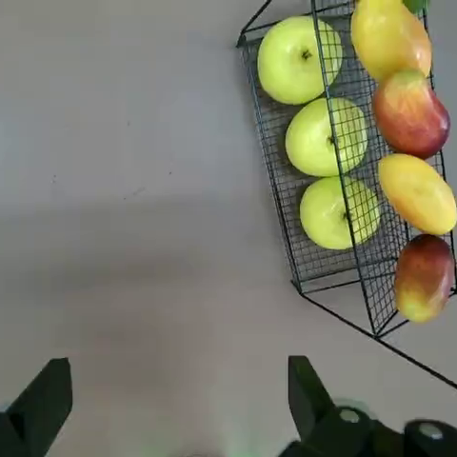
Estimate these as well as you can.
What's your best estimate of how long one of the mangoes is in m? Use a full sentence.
The object referred to as one of the mangoes is roughly 0.112 m long.
